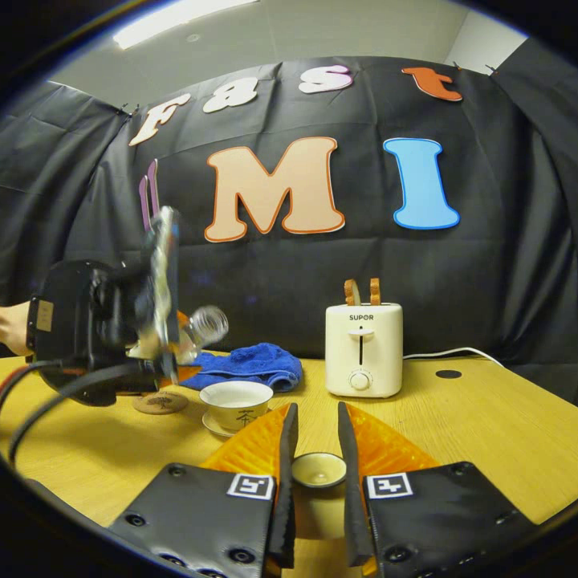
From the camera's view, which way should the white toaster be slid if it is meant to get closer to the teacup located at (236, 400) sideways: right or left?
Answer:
left
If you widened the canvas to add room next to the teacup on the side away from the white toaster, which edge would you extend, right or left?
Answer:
left
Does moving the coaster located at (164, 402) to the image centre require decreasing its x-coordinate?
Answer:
no
